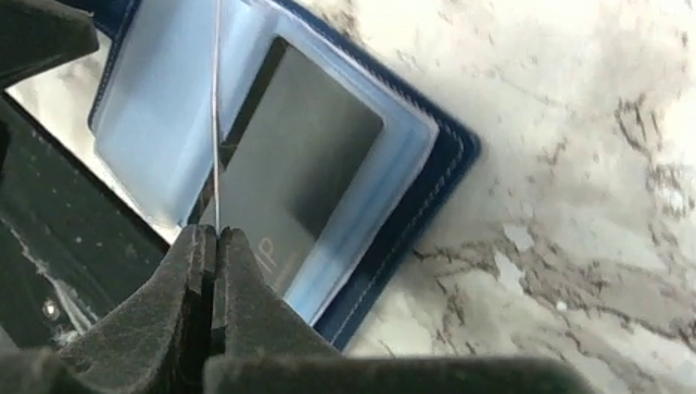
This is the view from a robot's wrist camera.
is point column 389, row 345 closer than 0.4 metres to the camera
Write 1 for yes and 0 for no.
1
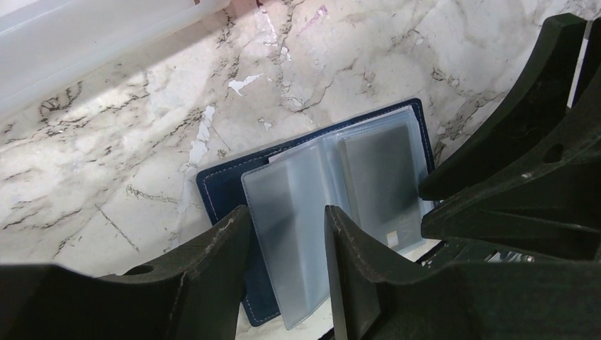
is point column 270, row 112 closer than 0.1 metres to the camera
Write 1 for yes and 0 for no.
0
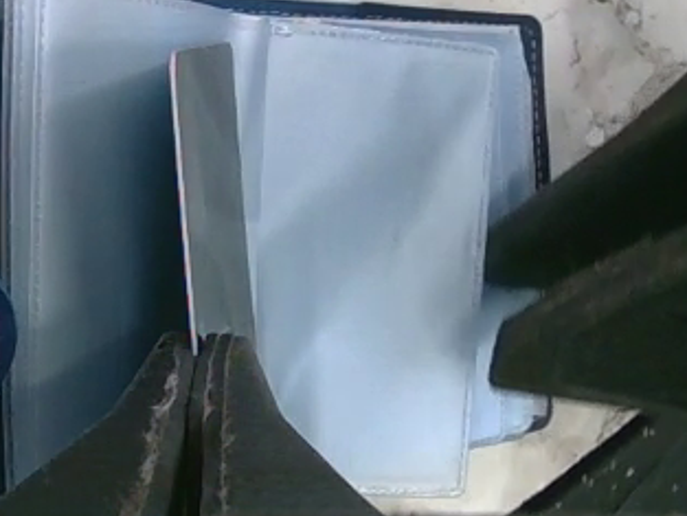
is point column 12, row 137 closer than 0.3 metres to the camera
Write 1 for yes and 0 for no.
1
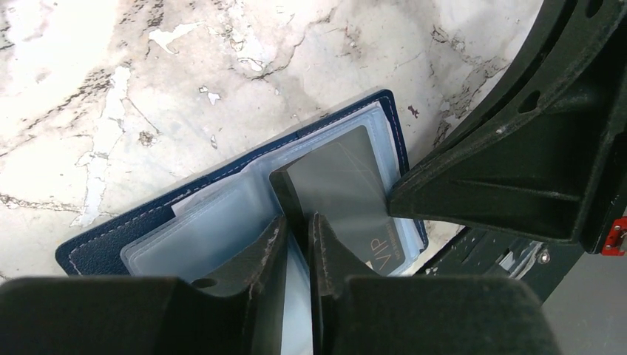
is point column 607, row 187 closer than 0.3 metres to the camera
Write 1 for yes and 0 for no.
1
